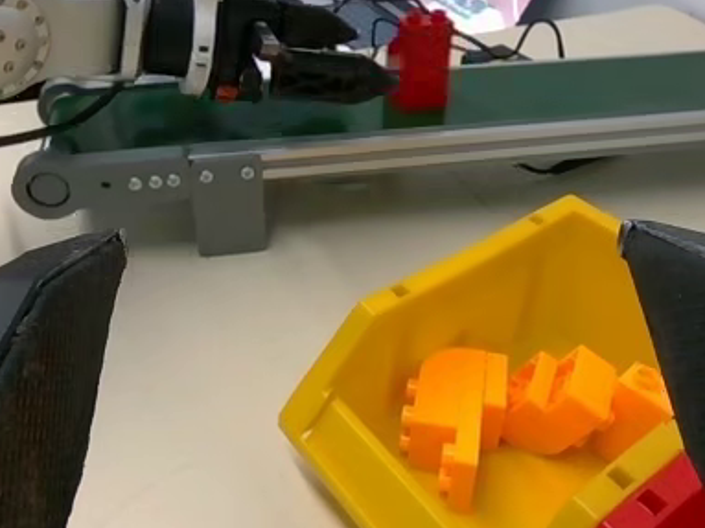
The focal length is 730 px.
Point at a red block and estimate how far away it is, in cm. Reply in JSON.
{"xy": [418, 50], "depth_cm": 45.6}
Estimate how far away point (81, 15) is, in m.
0.383
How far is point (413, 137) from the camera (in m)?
0.441
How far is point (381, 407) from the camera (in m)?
0.326
